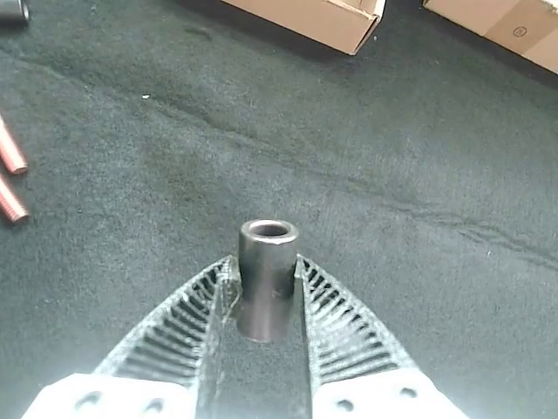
distance from camera to pixel (498, 162)?
Options: 56.1 centimeters | 30.6 centimeters | 102.9 centimeters | 16.7 centimeters
-> 30.6 centimeters
camera distance: pixel (386, 219) less than the upright sleeve at (268, 291)?
Options: Yes | No
-> No
please estimate depth for pixel (430, 249)
Options: 13.7 centimeters | 26.6 centimeters
-> 26.6 centimeters
Assess if pixel (475, 94) is at a larger distance from the camera than pixel (236, 390).
Options: No | Yes
-> Yes
Please report the distance between the lens and pixel (535, 311).
Options: 6.3 centimeters | 13.0 centimeters | 27.0 centimeters
-> 27.0 centimeters
Quick check: how far is the upright sleeve at (268, 291) from pixel (386, 219)?
Options: 3.6 centimeters | 1.7 centimeters | 7.7 centimeters | 16.5 centimeters
-> 16.5 centimeters
Work out how far pixel (502, 153) is from the camera's viewpoint.
Options: 31.0 centimeters | 53.4 centimeters
-> 31.0 centimeters
How far is it from pixel (502, 153) over to pixel (236, 390)?
Options: 42.0 centimeters | 16.2 centimeters | 26.1 centimeters
-> 26.1 centimeters
